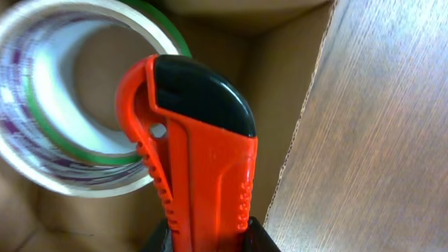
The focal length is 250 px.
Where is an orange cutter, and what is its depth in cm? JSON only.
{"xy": [174, 95], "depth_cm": 6.6}
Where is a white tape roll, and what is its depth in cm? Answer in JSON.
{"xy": [43, 134], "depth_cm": 13.3}
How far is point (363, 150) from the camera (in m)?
0.222
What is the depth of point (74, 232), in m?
0.205
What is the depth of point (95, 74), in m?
0.175
